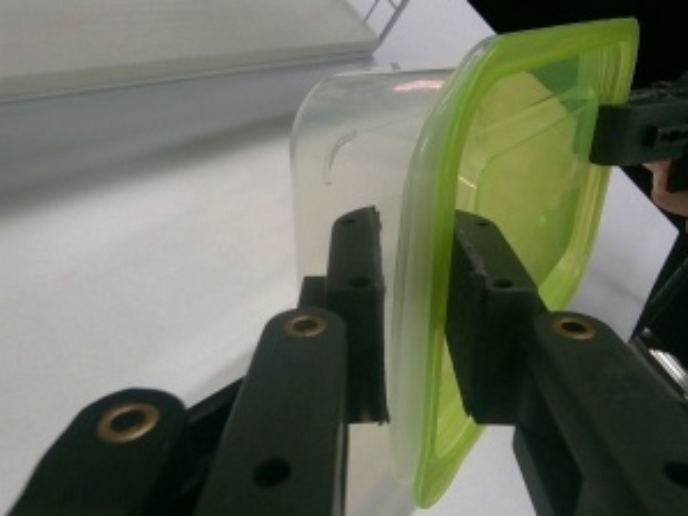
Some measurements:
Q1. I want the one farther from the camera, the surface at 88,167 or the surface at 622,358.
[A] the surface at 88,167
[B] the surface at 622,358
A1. A

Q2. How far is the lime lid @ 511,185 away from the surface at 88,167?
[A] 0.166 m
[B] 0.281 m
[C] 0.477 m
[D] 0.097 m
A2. A

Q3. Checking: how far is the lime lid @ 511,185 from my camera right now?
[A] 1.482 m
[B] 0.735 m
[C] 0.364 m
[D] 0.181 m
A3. D

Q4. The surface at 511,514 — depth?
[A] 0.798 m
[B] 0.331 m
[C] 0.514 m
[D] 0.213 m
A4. D

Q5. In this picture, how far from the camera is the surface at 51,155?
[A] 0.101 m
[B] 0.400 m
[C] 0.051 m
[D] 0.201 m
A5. D

